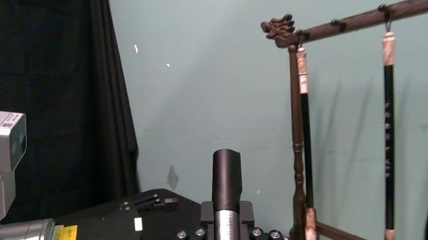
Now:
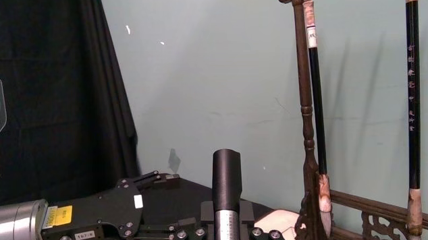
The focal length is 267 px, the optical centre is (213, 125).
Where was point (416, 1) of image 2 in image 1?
[392, 65]
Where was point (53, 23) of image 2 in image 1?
[65, 40]
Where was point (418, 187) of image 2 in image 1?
[392, 227]
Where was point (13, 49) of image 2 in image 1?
[25, 63]
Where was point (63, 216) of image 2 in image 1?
[68, 235]
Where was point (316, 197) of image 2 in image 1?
[303, 228]
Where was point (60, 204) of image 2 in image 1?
[66, 223]
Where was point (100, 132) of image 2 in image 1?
[102, 145]
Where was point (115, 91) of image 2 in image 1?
[119, 106]
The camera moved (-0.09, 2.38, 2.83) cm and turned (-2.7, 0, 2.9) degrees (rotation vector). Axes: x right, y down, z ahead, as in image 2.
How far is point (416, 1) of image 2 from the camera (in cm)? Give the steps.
In image 1: (392, 65)
Lens distortion: small
With the camera's turn undone = (392, 65) rotated by (2.7, 0, -2.9) degrees = (391, 42)
Shift in y = 42 - 1 = 41 px
Pixels from centre = 42 - 125 = -83 px
Depth = (focal length · move down - pixels from centre · move ahead) / shift = (267 · 2.38 - (-83) · 2.83) / 41 = (635.46 - (-234.89)) / 41 = 870.35 / 41 = 21.2 cm
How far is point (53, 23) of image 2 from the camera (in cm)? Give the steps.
In image 1: (65, 40)
Lens distortion: small
With the camera's turn undone = (65, 40) rotated by (2.7, 0, -2.9) degrees = (58, 34)
Shift in y = 34 - 23 = 11 px
Pixels from centre = 34 - 125 = -91 px
Depth = (focal length · move down - pixels from centre · move ahead) / shift = (267 · 2.38 - (-91) · 2.83) / 11 = (635.46 - (-257.53)) / 11 = 892.99 / 11 = 81.2 cm
